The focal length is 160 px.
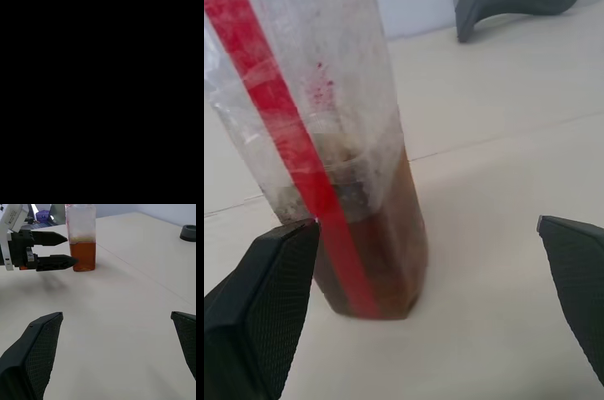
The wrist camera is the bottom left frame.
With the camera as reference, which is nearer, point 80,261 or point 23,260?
point 23,260

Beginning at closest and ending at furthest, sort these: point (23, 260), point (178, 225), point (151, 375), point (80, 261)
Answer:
1. point (151, 375)
2. point (23, 260)
3. point (80, 261)
4. point (178, 225)

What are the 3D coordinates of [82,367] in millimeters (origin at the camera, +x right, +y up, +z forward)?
(-19, -79, 194)

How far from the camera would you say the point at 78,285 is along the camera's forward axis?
0.325 metres

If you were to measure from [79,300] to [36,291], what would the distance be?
8.8 cm

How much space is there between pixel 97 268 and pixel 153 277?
4.95 inches

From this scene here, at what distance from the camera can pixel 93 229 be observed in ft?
1.033

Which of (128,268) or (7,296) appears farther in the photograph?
(128,268)

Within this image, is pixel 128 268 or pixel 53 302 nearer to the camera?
pixel 53 302

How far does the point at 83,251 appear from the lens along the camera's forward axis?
1.105 feet

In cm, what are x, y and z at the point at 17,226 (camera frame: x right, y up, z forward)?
(-11.4, 10.7, 22.7)

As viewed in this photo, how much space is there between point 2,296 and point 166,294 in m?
0.306

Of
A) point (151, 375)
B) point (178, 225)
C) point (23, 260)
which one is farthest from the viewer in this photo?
point (178, 225)

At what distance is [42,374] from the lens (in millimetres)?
70

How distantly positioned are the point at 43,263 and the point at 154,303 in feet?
0.665

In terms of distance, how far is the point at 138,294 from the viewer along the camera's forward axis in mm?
302

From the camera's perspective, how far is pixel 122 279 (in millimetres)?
343

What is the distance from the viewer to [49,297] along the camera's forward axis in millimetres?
296

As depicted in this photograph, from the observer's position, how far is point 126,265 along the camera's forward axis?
15.31 inches

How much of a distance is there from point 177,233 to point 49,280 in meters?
0.486

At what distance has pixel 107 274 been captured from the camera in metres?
0.358

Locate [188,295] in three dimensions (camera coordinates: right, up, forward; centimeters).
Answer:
(17.3, 1.2, 30.2)

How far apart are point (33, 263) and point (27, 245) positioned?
2.9cm
